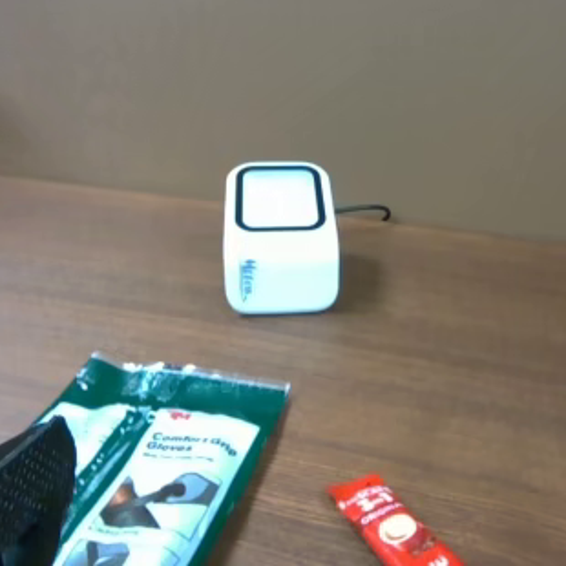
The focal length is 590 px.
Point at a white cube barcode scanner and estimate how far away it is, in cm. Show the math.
Location: (282, 252)
Edge pixels: (225, 238), (336, 238)
Size in the image = 336 − 225 = 111 px
Physical size ≈ 8.5 cm
Depth = focal length × physical size ÷ size in the image = 590 × 8.5 ÷ 111 = 45.2 cm
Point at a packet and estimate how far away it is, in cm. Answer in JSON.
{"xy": [172, 422], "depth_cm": 33.6}
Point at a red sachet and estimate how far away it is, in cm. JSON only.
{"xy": [355, 493], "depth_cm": 30.8}
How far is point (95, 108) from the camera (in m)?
0.67
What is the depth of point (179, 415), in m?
0.34
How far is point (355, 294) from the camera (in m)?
0.50
